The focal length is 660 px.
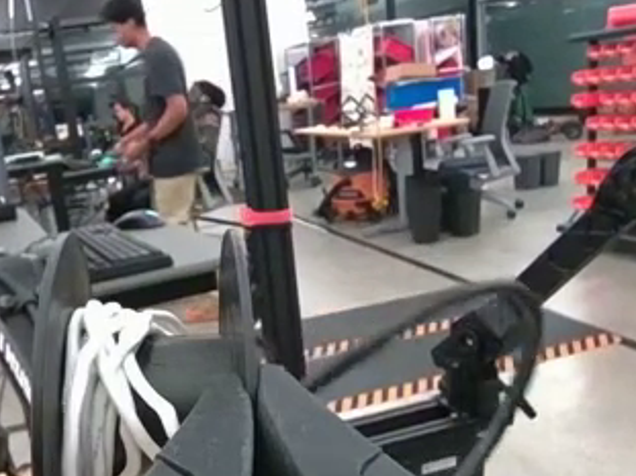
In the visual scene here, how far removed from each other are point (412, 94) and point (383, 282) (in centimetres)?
182.6

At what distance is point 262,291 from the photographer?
706mm

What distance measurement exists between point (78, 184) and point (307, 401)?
3707mm

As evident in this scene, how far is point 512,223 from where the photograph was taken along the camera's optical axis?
4.856 metres

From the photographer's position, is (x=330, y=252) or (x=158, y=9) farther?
(x=158, y=9)

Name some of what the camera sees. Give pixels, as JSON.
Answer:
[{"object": "reel", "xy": [68, 389]}]

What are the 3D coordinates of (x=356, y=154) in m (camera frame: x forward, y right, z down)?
(5.493, 0.279, -0.659)

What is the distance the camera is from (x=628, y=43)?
3.748 metres

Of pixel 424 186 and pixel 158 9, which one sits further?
pixel 158 9

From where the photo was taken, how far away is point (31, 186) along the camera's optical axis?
3.442 m

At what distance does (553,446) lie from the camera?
7.104 feet

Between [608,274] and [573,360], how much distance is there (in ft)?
3.630

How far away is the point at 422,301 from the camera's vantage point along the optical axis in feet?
11.482

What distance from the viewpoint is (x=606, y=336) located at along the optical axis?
294.0 cm

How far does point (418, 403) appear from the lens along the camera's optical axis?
0.885m

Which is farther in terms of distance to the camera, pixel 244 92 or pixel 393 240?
pixel 393 240

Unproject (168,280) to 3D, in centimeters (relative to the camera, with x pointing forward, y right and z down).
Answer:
(110.8, -25.5, 7.3)

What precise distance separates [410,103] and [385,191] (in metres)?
0.663
